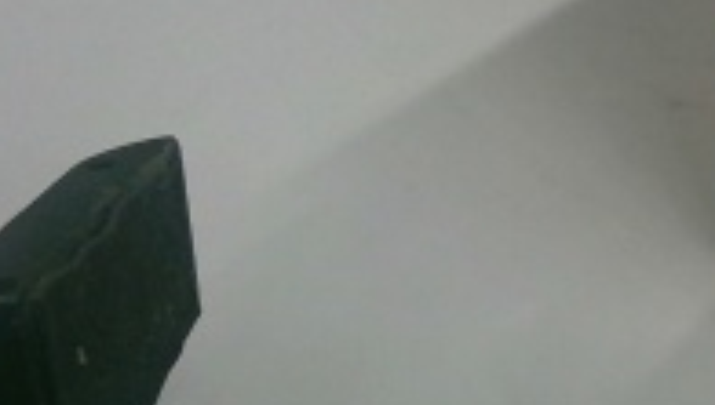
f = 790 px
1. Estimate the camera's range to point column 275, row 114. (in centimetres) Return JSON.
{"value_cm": 21.1}
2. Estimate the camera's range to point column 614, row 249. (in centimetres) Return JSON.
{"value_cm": 18.5}
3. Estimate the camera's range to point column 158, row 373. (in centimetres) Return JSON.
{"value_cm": 9.5}
